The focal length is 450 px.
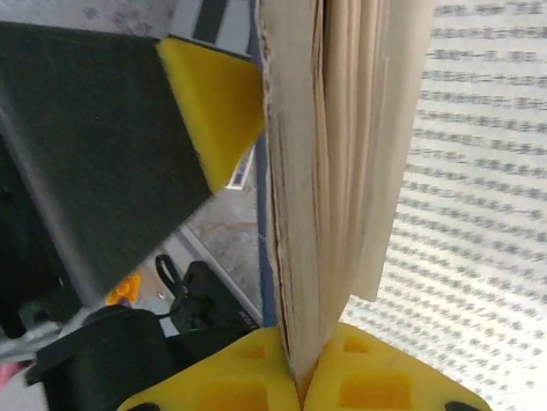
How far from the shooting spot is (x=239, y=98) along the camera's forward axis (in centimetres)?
11.3

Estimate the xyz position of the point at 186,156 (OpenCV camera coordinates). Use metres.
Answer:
(-0.019, -0.011, 0.100)

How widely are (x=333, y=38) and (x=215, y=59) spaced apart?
46 millimetres

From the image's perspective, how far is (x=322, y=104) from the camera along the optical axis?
6.9 centimetres

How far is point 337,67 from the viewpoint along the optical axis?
6.9cm

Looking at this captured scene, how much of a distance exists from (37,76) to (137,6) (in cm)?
44.4

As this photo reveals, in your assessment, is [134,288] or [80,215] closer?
[80,215]

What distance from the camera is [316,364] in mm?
76

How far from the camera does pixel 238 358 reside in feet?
0.262

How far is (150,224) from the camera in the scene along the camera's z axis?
9.9 cm

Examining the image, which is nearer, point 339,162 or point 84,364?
point 339,162

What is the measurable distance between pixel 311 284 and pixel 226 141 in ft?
0.149

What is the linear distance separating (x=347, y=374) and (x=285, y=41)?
0.052 meters

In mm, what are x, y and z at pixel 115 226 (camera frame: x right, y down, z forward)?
(-33, 4, 95)

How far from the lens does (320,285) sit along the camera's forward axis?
77 millimetres

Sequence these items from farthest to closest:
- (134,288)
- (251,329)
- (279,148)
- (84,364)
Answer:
(134,288) → (251,329) → (84,364) → (279,148)

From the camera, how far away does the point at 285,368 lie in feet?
0.248

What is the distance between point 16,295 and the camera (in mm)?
100

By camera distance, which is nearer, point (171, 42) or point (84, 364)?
point (171, 42)

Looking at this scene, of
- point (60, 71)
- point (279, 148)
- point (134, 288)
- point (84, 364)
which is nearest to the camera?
point (279, 148)

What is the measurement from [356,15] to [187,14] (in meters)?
0.373

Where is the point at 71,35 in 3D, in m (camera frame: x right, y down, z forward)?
(-0.039, -0.033, 0.087)
